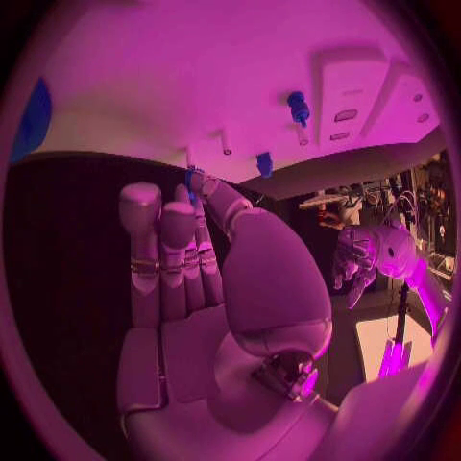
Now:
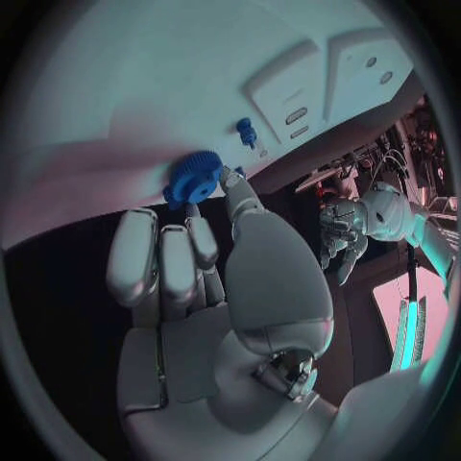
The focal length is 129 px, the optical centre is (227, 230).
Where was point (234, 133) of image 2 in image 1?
[284, 106]
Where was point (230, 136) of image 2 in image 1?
[277, 108]
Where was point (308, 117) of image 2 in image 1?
[354, 123]
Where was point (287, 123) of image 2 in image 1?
[335, 120]
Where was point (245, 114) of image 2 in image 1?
[302, 88]
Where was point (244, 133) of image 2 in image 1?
[298, 106]
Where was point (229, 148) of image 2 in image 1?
[269, 122]
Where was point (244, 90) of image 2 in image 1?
[313, 60]
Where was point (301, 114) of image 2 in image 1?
[350, 116]
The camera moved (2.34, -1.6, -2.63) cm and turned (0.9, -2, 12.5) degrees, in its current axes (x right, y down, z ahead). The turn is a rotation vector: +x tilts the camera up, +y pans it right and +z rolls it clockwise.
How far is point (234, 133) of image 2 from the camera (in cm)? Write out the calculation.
Match in image 1: (284, 106)
Lens distortion: too large to triangulate
Depth by eye ~ 10.9 cm
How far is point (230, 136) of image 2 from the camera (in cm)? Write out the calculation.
Match in image 1: (277, 108)
Lens distortion: too large to triangulate
Depth by eye ~ 11.0 cm
